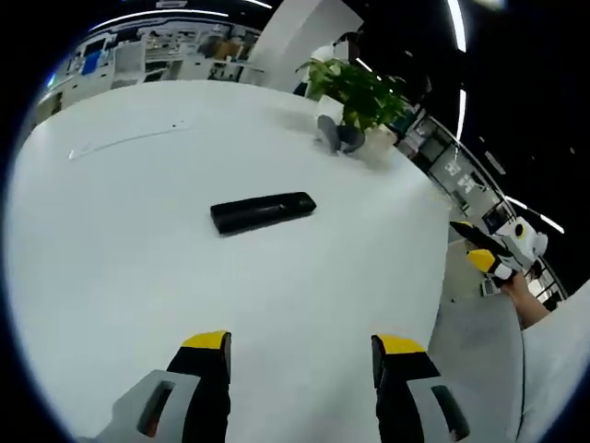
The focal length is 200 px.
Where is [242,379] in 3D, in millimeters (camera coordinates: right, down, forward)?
(-52, 118, 125)

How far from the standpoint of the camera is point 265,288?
19.0 centimetres

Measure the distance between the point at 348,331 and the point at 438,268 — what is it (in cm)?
34.8

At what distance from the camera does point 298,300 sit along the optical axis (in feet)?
0.649

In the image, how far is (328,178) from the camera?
15.53 inches

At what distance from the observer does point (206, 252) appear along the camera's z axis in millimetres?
182

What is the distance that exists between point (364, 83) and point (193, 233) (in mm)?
598

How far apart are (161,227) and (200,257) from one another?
6.0cm

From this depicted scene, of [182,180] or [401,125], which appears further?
[401,125]

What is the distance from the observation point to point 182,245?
173 millimetres

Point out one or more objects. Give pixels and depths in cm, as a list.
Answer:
- potted plant (359, 92): 44.7 cm
- remote (264, 211): 23.5 cm

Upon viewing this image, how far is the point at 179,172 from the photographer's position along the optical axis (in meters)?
0.224

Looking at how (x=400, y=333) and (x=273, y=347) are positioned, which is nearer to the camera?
(x=273, y=347)

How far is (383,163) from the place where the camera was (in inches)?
28.70

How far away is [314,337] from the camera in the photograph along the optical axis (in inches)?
7.05

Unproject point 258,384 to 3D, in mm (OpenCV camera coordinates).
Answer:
(-40, 124, 128)

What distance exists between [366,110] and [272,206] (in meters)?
0.479

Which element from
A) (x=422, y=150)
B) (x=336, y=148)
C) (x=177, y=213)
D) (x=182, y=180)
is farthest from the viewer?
(x=422, y=150)
